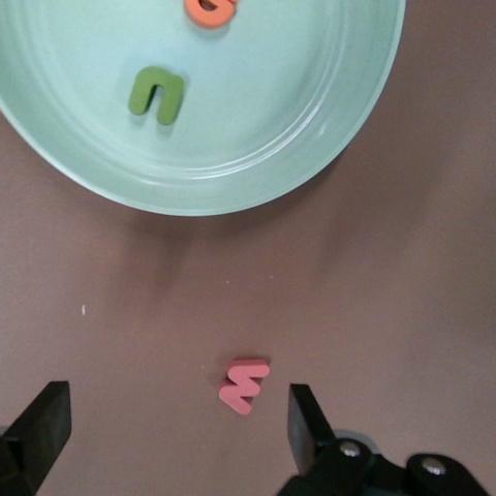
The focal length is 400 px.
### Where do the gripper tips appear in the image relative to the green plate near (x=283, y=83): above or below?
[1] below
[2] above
1

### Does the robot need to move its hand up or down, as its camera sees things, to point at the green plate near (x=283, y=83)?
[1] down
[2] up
2

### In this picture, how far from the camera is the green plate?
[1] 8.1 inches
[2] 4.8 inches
1

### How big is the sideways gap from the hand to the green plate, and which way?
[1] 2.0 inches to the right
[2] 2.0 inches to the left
1

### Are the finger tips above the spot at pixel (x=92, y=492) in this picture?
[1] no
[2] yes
2

